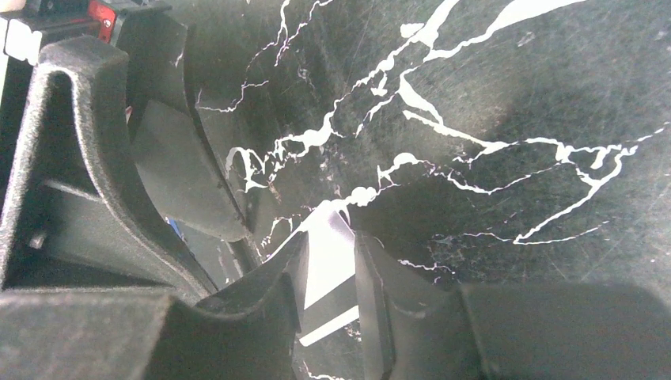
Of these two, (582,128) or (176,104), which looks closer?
(582,128)

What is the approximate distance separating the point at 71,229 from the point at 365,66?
114 mm

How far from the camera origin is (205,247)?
0.25 metres

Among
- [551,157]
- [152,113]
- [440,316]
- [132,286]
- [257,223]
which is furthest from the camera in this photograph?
[257,223]

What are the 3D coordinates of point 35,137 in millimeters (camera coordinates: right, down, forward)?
(-71, -13, 80)

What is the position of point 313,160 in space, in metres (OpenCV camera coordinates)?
(-0.010, -0.015, 0.159)

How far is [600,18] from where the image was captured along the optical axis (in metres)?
0.09

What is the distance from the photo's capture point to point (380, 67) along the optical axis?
0.412ft

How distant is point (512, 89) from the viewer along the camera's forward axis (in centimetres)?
10.1

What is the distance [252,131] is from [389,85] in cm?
8.5

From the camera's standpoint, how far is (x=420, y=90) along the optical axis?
0.12m

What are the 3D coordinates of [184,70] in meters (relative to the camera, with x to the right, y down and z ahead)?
(-0.069, -0.057, 0.156)

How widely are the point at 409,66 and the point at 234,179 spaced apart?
4.91 inches

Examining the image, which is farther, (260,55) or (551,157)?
(260,55)

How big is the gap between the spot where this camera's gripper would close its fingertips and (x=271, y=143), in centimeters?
5.9

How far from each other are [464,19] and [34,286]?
0.512 feet

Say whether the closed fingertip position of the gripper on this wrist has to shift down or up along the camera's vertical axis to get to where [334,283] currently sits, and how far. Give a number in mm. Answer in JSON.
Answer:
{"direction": "down", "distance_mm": 27}

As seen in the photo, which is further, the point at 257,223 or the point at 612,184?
the point at 257,223

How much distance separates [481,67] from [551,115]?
25 mm

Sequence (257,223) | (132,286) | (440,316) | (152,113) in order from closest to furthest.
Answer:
(440,316), (132,286), (152,113), (257,223)

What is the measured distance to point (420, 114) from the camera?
12.1 centimetres

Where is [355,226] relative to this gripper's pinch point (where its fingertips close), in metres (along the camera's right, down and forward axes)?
(0.011, -0.004, 0.005)

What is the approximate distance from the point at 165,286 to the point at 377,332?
0.297ft

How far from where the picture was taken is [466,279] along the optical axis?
0.420 feet

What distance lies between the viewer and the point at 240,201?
206mm

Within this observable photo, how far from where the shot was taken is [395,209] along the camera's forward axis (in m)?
0.14

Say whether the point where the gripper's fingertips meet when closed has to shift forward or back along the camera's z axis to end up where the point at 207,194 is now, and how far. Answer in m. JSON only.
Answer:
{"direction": "forward", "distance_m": 0.035}
